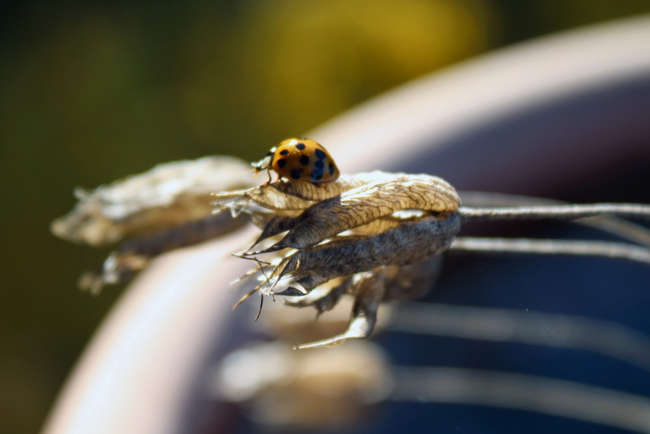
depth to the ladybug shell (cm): 9.3
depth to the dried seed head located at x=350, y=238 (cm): 8.7
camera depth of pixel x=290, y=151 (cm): 9.7
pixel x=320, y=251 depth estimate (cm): 8.6
